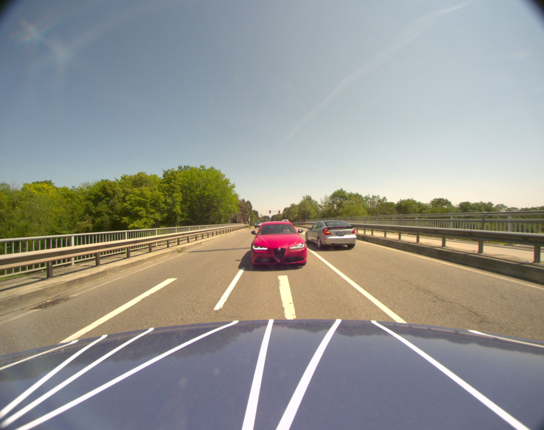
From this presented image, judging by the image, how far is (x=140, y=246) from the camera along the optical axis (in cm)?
783

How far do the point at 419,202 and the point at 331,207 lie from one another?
27181mm

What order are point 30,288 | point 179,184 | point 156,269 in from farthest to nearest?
point 179,184
point 156,269
point 30,288

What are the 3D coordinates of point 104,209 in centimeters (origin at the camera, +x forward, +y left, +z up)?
(3248, 2733, 89)

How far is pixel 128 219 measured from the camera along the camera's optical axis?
35409 millimetres

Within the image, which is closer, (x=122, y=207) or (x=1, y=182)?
(x=122, y=207)

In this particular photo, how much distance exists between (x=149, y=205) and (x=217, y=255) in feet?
94.4

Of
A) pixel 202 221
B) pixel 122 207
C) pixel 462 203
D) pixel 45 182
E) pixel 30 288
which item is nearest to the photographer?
pixel 30 288

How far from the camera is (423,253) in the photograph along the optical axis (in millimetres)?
7518

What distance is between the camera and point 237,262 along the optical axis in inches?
314

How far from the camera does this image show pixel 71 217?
33.0 m

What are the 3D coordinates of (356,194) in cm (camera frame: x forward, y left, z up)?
(5050, -2133, 501)

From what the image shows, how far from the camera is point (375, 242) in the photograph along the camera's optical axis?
1120 cm

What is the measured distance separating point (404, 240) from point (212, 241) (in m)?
12.9

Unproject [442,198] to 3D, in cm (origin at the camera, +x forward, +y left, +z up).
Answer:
(6174, -5264, 505)

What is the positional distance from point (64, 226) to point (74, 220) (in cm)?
168

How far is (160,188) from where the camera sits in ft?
119

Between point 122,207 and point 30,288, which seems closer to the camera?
point 30,288

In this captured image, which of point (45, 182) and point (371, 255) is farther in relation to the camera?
point (45, 182)

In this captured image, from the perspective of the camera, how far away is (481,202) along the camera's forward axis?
235 ft

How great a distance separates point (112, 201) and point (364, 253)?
38.4 m

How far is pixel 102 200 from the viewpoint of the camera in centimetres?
3446

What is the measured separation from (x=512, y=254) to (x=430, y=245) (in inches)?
97.1
